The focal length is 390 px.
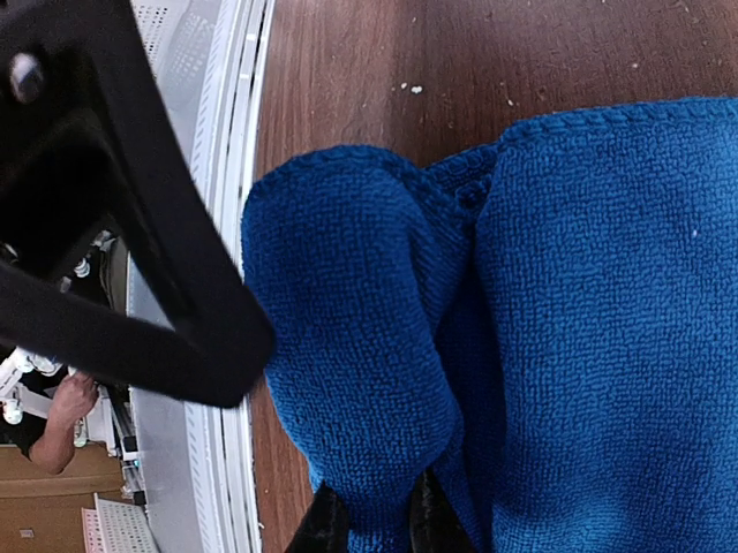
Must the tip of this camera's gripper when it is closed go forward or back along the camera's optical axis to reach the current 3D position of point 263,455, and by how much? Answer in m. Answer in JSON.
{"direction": "forward", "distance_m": 0.100}

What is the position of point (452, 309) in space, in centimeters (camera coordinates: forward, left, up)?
(8.7, -1.7, -0.8)

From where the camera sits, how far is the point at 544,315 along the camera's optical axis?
6.9 centimetres

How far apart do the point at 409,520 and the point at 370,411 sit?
0.030 metres

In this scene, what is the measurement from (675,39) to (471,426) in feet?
0.348

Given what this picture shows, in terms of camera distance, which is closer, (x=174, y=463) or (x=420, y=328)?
(x=420, y=328)

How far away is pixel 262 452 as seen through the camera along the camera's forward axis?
0.193 metres

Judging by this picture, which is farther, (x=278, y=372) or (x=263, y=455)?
(x=263, y=455)

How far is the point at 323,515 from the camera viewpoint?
0.222ft

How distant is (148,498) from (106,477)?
1.944 m

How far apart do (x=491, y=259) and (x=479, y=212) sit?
1.3 cm

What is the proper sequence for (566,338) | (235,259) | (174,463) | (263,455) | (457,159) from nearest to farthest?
(566,338) < (457,159) < (263,455) < (235,259) < (174,463)

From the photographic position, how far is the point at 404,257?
0.071 metres

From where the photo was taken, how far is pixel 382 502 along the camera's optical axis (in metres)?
0.073

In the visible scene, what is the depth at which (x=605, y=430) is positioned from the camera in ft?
0.203

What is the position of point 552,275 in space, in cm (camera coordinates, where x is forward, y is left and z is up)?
(6.8, -3.3, 0.0)

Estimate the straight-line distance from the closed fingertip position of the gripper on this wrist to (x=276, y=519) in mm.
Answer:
135

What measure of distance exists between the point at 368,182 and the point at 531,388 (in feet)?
0.165

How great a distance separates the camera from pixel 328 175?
0.069 m

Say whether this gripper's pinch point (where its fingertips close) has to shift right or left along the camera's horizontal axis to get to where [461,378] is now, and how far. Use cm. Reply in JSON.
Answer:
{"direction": "right", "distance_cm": 1.9}

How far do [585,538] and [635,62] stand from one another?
4.31 inches

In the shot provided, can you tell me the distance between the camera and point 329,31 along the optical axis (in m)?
0.165

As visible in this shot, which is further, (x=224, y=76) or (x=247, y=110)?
(x=224, y=76)

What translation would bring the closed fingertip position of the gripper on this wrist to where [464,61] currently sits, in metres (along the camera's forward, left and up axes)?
(0.015, -0.026, 0.121)

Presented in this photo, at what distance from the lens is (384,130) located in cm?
13.2

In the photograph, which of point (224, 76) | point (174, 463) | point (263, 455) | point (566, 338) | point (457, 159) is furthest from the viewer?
point (174, 463)

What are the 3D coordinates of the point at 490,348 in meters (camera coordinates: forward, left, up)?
(0.084, -0.026, -0.017)
